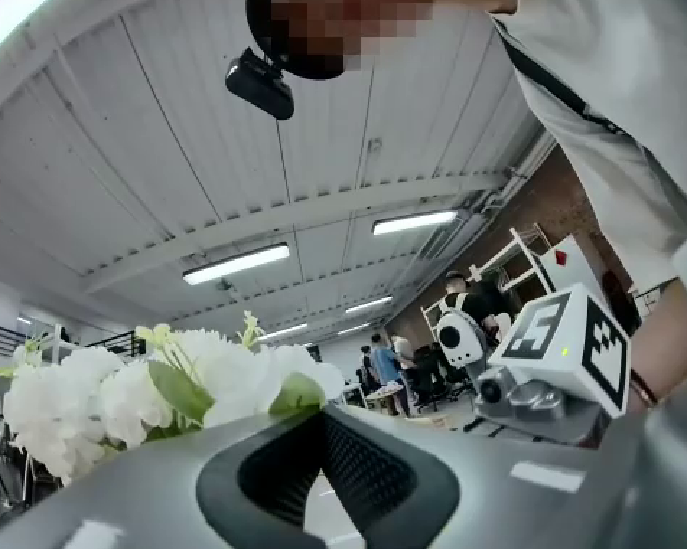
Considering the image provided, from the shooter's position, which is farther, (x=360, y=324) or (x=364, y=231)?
(x=360, y=324)

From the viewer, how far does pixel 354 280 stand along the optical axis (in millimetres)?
4604

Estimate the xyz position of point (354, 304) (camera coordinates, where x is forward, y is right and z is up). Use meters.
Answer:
(5.108, 0.260, -0.710)

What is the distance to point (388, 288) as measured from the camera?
5333 mm

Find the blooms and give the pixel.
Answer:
(153, 385)

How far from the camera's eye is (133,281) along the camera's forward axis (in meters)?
2.082

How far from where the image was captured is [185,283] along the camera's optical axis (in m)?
2.621

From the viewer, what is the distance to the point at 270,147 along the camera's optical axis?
5.270 feet

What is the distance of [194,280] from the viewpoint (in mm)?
2031

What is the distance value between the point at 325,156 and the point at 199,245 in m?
1.479

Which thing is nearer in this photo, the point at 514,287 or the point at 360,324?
the point at 514,287

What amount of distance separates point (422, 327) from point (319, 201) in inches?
169.19

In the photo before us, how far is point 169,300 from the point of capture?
9.110ft

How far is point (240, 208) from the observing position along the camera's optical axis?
1.999 m

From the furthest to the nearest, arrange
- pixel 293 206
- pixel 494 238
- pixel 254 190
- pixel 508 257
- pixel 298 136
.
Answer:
pixel 494 238 > pixel 508 257 > pixel 293 206 > pixel 254 190 > pixel 298 136

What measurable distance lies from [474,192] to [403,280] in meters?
2.572

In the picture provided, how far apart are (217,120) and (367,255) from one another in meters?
3.078

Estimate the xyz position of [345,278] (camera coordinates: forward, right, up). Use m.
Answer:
(4.405, 0.045, -0.084)
